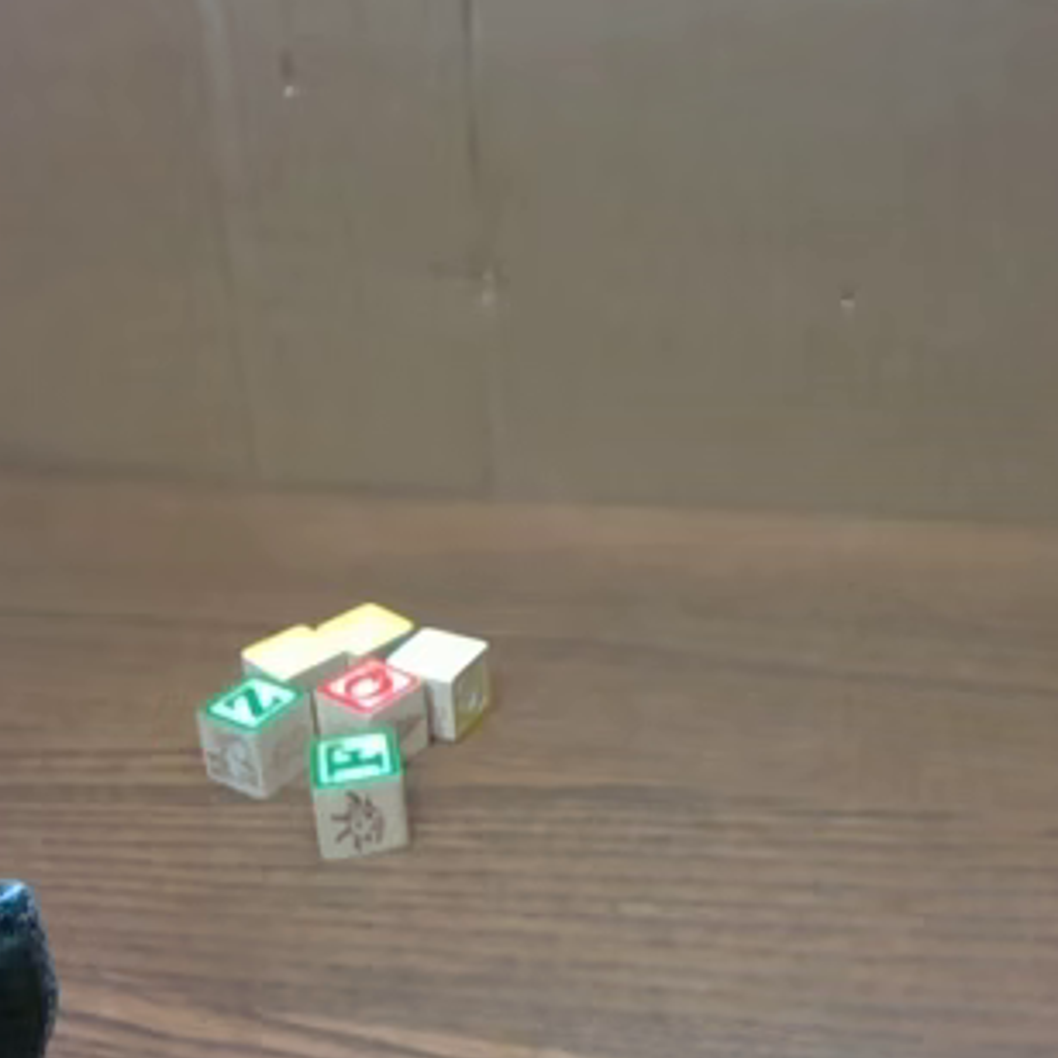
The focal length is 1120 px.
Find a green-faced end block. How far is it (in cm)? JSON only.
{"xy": [353, 759], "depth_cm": 37.8}
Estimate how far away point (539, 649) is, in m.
0.50
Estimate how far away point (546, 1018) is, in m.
0.32
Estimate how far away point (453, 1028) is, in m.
0.32
